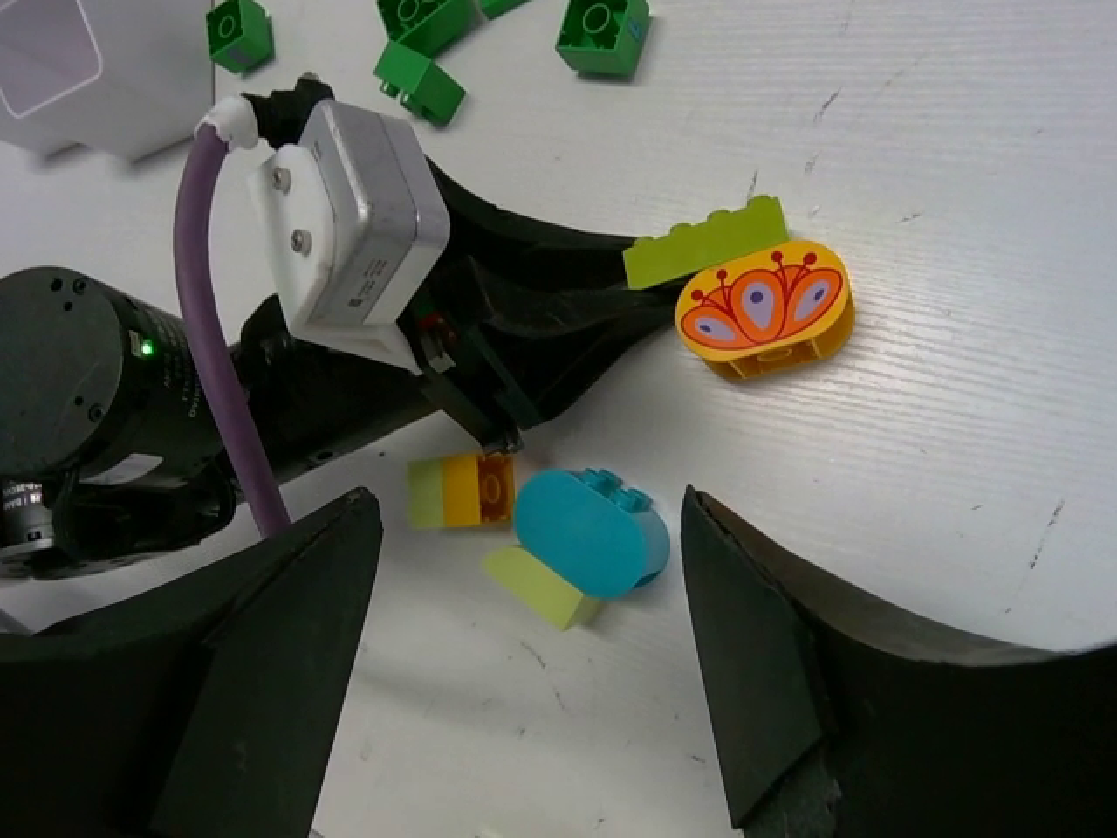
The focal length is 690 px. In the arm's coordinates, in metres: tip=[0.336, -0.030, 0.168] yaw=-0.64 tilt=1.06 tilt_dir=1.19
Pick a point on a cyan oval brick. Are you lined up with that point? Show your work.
Cyan oval brick: at (594, 529)
Where the gripper would land if lowered straight down: (699, 508)
Error right in the image ≈ -0.036 m
Error up in the image ≈ -0.009 m
Image right, in the arm's axes = (cos(yaw), sin(yaw)) = (cos(-0.64), sin(-0.64)) = (0.802, -0.597)
Image up, in the arm's axes = (-sin(yaw), cos(yaw)) = (0.597, 0.802)
Move = error right × image right + error up × image up = -0.036 × (0.802, -0.597) + (-0.009) × (0.597, 0.802) = (-0.034, 0.014) m
Goal = tip + move = (0.336, -0.030) + (-0.034, 0.014) = (0.302, -0.016) m
Distance to move = √((-0.034)² + 0.014²) = 0.037 m
Lined up (within 0.02 m)? 0.037 ≥ 0.02, so no
